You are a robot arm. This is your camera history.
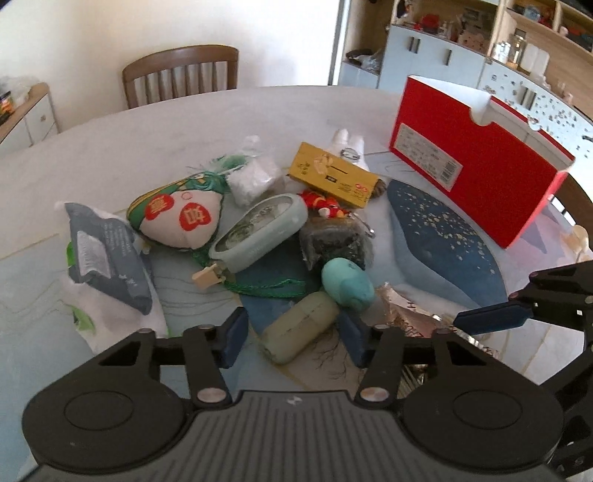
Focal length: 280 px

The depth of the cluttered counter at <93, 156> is 11 inches.
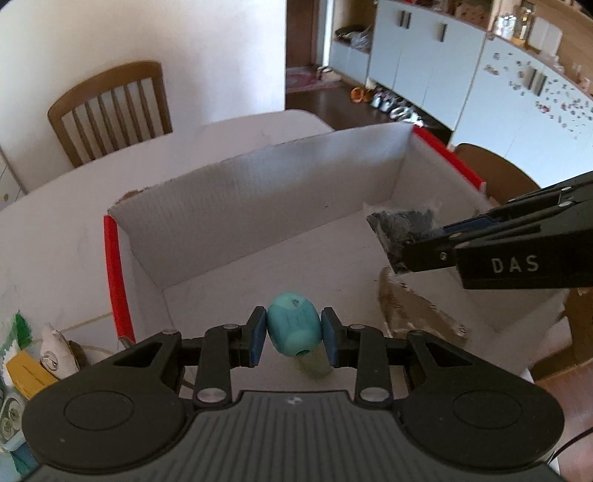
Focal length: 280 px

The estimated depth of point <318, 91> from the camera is 90 inches.
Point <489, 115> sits 50 inches from the camera.
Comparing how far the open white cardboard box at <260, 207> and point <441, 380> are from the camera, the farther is the open white cardboard box at <260, 207>.
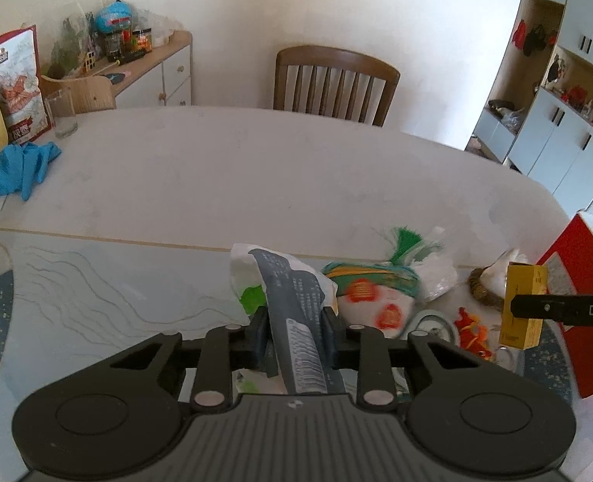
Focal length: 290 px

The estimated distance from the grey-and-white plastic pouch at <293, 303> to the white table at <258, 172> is 9 inches.
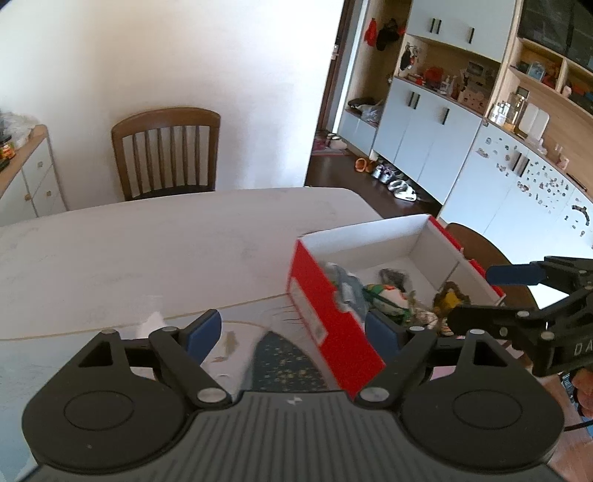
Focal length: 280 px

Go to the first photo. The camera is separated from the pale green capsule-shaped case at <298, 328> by 6 inches.
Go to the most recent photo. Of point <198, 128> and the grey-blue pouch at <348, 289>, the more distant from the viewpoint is point <198, 128>.
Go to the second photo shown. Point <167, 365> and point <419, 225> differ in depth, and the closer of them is point <167, 365>.
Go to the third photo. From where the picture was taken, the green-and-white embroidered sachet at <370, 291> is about 8 inches away.
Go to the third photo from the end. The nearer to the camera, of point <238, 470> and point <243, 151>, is point <238, 470>.
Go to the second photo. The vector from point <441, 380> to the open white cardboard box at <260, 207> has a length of 8 inches.
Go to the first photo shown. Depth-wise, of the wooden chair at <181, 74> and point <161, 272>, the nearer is point <161, 272>.
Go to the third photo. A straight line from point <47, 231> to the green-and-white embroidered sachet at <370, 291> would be 13 inches long.
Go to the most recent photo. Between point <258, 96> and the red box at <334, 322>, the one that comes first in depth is the red box at <334, 322>.
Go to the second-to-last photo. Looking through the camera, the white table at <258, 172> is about 13 inches away.
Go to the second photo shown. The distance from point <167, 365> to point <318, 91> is 105 inches.
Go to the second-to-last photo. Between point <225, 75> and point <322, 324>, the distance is 44 inches.
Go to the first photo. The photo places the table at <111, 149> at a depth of 12 inches.
